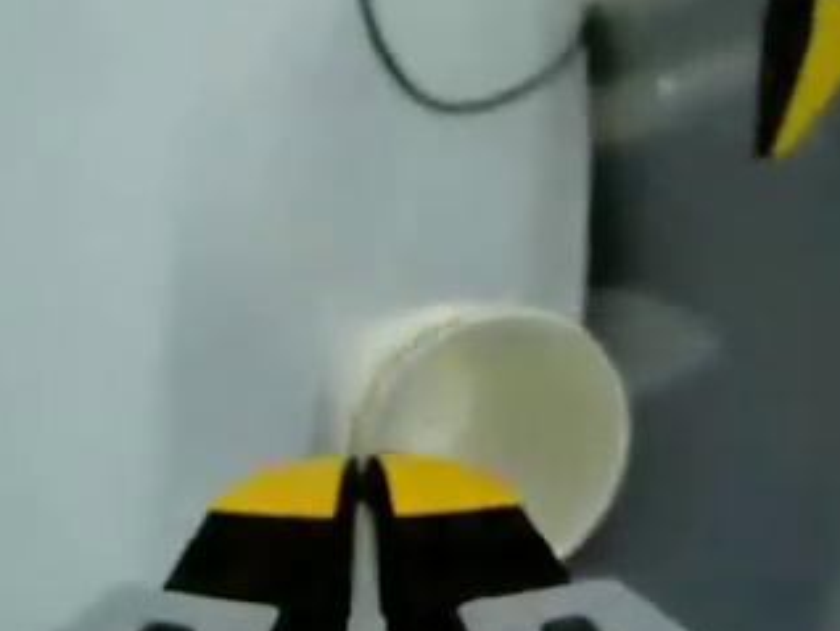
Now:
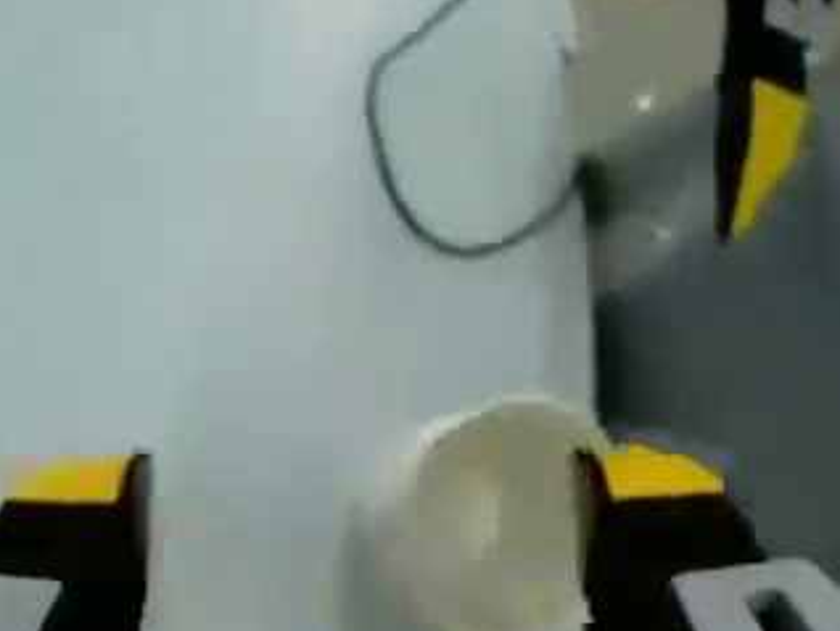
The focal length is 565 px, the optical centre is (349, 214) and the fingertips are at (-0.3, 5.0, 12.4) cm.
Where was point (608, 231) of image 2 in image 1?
[614, 89]
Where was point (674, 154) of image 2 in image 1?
[695, 21]
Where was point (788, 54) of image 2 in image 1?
out of view
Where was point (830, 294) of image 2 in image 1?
out of view
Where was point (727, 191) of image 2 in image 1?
[772, 106]
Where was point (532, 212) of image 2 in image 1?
[531, 68]
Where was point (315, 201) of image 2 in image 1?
[291, 56]
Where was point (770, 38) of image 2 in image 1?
out of view
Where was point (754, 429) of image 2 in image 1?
[742, 316]
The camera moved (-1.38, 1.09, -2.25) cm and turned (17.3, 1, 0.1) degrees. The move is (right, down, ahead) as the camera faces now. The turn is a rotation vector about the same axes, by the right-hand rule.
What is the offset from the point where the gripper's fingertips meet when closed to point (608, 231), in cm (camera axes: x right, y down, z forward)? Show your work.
Match in image 1: (614, 89)
Lens distortion: too large to triangulate
Depth by eye: about 31.2 cm
Right of the camera: about 15.5 cm
Down from the camera: about 1.0 cm
From the fingertips = (right, down, depth) - fingertips = (15.5, 1.0, 31.2) - (-0.3, 5.0, 12.4) = (15.8, -4.0, 18.8) cm
Between the fingers? no
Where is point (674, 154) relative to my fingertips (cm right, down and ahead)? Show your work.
Match in image 1: (695, 21)
Lens distortion: too large to triangulate
Depth by eye: about 28.1 cm
Right of the camera: about 18.5 cm
Down from the camera: about -3.4 cm
From the fingertips = (right, down, depth) - fingertips = (18.5, -3.4, 28.1) - (-0.3, 5.0, 12.4) = (18.8, -8.4, 15.7) cm
Between the fingers? no
